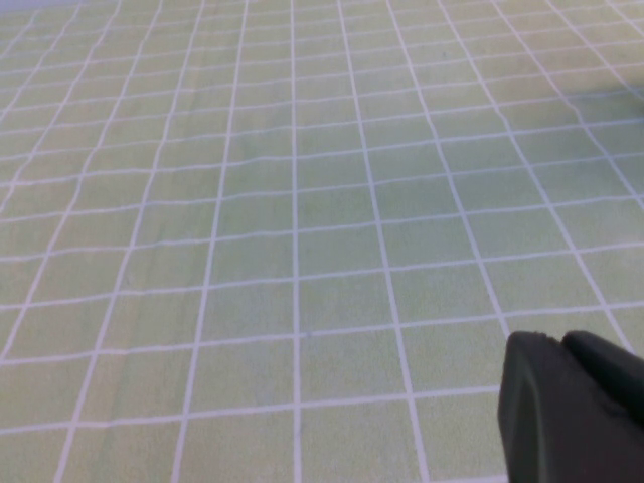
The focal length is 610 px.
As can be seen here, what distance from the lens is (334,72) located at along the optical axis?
1.695ft

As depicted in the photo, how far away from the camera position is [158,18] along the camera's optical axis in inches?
25.28

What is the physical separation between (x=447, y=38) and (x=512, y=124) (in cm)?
15.4

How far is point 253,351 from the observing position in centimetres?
29.8

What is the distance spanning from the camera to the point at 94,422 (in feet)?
0.905

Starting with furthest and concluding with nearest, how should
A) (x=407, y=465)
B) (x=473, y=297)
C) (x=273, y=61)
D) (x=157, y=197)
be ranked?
(x=273, y=61) → (x=157, y=197) → (x=473, y=297) → (x=407, y=465)

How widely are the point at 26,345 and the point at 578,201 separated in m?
0.315

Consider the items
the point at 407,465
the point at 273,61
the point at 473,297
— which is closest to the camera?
the point at 407,465

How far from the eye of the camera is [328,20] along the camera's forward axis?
0.602m

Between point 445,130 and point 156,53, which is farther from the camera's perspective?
point 156,53

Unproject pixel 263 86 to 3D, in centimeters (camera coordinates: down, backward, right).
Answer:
(-14.1, -50.8, -4.6)

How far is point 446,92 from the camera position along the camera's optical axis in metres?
0.475

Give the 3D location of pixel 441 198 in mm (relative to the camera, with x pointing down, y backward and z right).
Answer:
(-35, -376, 76)

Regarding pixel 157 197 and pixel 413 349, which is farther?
pixel 157 197

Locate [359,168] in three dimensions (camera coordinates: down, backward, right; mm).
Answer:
(-58, -408, 28)

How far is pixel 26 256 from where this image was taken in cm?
36.8

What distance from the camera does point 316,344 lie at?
11.74 inches

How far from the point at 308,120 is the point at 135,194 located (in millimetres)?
141

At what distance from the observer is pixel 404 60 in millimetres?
522

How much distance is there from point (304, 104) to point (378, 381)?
0.271 m

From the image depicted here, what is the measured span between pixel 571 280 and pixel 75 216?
0.298 metres

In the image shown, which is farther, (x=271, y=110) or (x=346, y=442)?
(x=271, y=110)

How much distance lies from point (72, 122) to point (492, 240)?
34.0 cm
